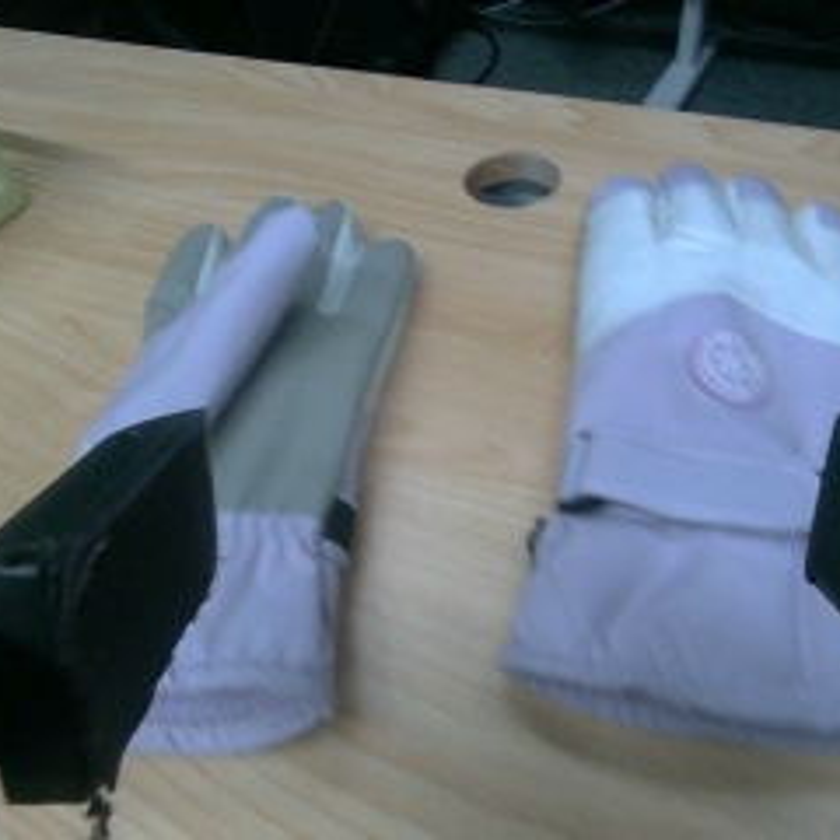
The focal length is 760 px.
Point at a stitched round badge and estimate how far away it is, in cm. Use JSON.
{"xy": [729, 365], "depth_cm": 24.7}
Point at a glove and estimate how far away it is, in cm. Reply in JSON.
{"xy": [677, 635], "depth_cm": 19.8}
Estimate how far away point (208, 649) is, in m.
0.206
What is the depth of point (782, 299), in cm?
26.8
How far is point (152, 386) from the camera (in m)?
0.266
